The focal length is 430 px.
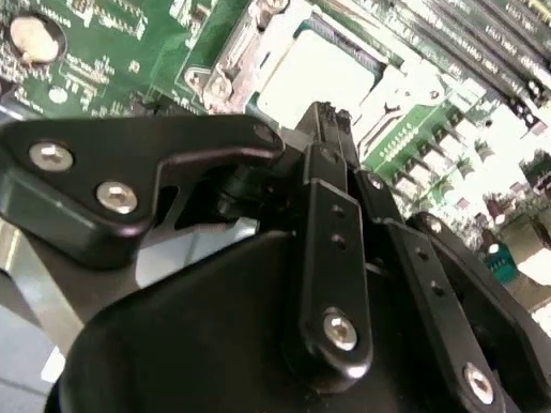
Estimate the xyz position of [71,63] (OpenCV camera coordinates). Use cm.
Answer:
(-9.6, -6.7, 20.1)

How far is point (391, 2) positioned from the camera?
0.553 ft

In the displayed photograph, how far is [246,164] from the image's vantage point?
0.111m

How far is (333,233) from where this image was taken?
0.090 metres

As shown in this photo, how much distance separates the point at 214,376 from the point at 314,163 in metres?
0.071

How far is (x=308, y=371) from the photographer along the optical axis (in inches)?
2.54

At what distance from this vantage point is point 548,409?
3.30 inches

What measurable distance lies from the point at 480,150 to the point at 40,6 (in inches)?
8.45

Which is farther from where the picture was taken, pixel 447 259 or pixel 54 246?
pixel 447 259

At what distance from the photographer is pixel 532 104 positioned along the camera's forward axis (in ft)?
0.590

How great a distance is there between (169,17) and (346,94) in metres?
0.083

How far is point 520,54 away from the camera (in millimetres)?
175

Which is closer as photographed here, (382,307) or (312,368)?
(312,368)

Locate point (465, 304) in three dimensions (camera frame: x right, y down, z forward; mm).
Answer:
(50, 26, 109)

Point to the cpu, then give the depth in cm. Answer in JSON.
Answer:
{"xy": [310, 75], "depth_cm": 18.6}

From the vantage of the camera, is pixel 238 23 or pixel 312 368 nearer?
pixel 312 368

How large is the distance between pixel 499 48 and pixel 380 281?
0.136 m

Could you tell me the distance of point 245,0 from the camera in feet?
0.577
